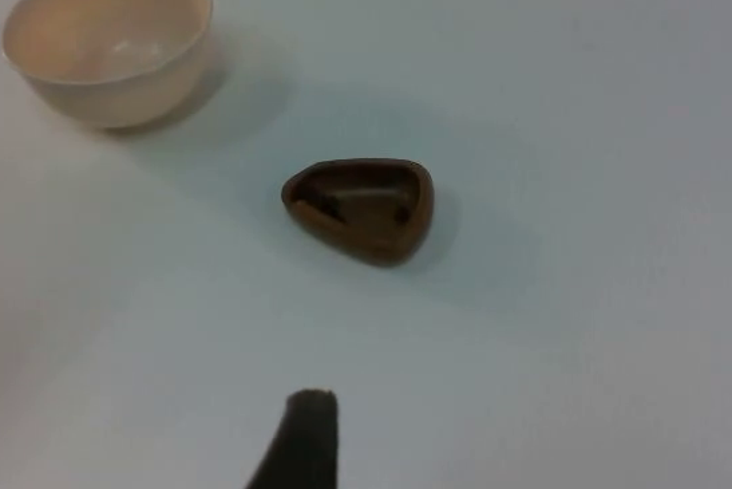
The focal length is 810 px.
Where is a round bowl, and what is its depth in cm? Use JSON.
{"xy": [106, 40], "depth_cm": 62.9}
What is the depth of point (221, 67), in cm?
62.8
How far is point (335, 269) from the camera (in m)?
0.49
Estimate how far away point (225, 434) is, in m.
0.42
